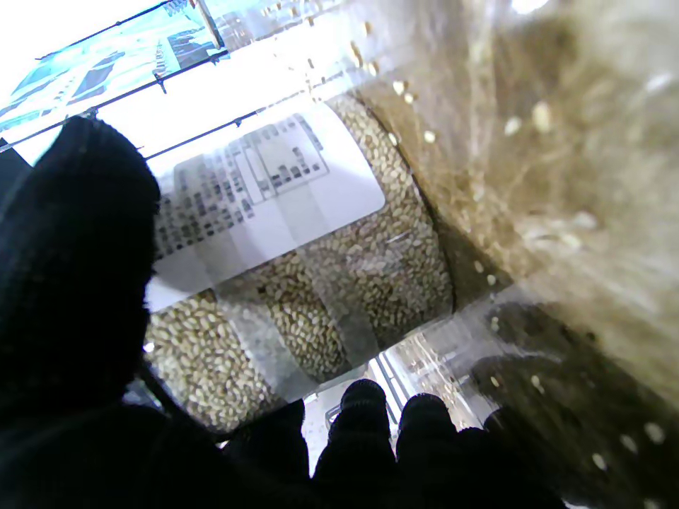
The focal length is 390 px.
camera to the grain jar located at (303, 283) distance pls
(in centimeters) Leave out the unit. 8.9
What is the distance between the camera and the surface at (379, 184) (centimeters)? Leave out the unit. 9.2
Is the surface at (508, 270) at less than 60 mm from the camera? Nope
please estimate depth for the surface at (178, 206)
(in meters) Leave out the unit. 0.092
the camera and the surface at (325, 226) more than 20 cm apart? Nope
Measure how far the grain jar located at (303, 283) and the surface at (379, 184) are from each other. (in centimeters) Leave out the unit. 3.0
